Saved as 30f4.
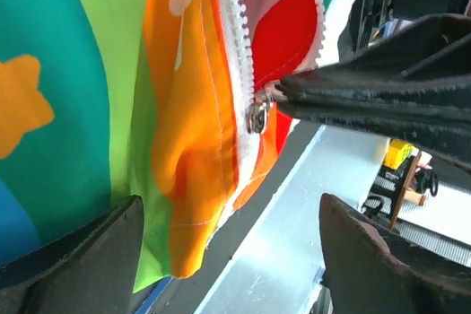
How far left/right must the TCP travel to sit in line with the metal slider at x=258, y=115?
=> Right by 0.011 metres.
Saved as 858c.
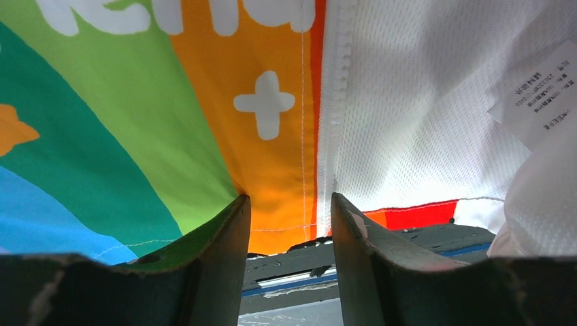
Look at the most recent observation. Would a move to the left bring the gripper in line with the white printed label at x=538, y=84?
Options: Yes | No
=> No
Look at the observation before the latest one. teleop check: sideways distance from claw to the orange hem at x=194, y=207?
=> Left by 0.013 metres.
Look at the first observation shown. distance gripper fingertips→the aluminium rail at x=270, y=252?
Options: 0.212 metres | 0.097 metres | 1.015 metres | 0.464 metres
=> 0.212 metres
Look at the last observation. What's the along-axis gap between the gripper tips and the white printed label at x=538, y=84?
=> 0.010 metres.
